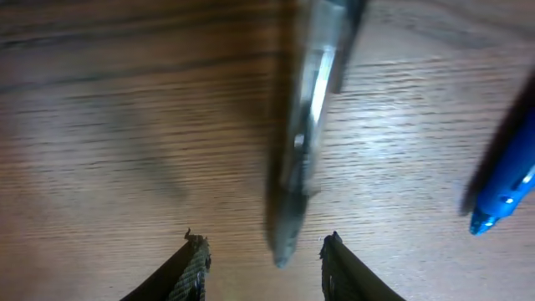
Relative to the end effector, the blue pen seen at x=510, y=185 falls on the right.
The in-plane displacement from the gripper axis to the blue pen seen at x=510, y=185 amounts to 0.082 m to the right and 0.023 m up.
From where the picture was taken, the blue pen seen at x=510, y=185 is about 0.090 m away.
